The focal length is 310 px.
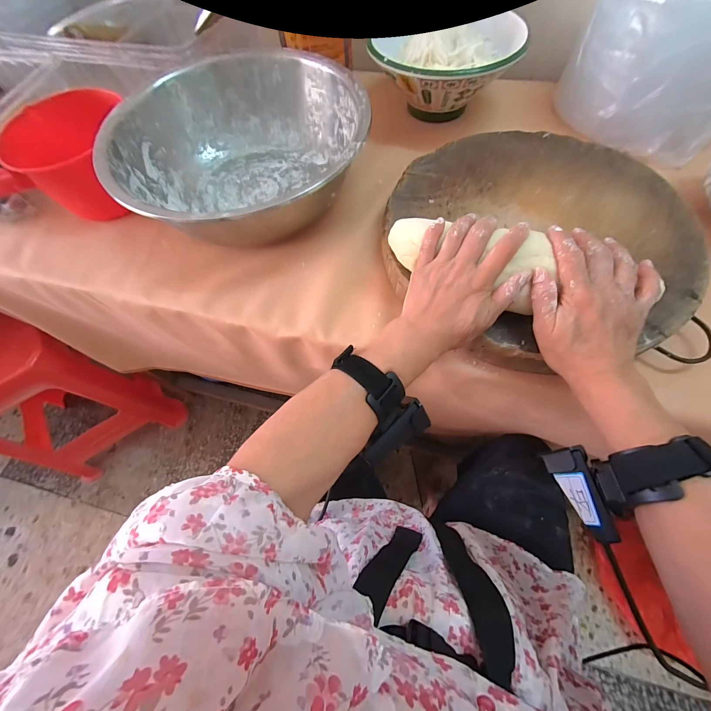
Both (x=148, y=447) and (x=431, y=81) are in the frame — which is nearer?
(x=431, y=81)

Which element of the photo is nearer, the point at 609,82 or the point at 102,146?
the point at 102,146

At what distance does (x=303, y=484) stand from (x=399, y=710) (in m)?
0.121

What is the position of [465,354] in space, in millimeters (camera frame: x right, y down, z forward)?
(123, -1, 349)

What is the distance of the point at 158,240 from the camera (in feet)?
1.528

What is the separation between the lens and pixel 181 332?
1.621 feet

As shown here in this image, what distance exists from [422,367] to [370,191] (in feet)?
1.068

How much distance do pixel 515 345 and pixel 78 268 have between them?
594mm

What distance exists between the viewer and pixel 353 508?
0.438 metres

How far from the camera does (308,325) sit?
1.258 feet

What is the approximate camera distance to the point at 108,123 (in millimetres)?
397

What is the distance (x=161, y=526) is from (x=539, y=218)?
1.542ft

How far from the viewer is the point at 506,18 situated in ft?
1.496

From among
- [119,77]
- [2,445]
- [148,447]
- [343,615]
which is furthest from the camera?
[148,447]

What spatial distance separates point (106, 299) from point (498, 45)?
697 mm

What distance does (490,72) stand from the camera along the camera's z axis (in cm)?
42.9

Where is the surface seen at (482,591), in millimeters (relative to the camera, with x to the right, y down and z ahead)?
(107, 199, 262)

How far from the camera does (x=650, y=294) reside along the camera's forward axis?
0.894 ft

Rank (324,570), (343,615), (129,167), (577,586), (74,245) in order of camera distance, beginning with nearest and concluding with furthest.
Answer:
(343,615) < (324,570) < (577,586) < (129,167) < (74,245)

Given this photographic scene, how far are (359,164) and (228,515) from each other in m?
0.506

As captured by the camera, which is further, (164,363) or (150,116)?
(164,363)

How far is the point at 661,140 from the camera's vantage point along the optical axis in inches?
17.16

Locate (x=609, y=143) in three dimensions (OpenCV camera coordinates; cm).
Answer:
(37.7, -31.5, 46.1)
